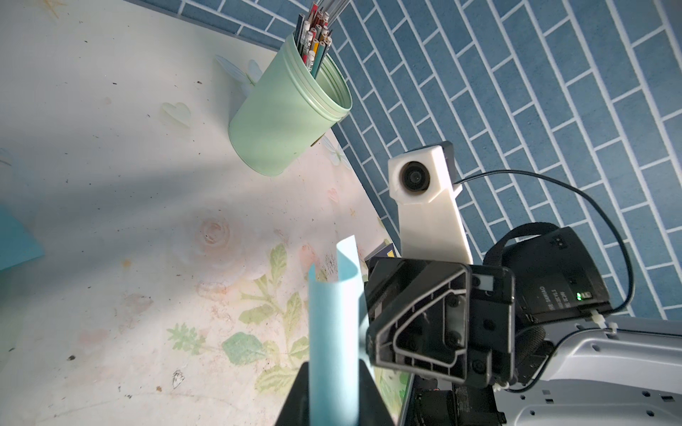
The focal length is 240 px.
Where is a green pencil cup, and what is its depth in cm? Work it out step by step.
Position in the image: (292, 107)
Opposite edges: (254, 87), (323, 134)
Span in pixels = √((323 − 254)² + (134 − 87)²) = 83 px
True span ≈ 10.4 cm
Distance = focal length × true span / span in pixels = 240 × 10.4 / 83 = 30.1 cm
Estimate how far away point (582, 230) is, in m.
0.484
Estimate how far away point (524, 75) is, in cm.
44.4
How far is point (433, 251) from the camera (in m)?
0.166
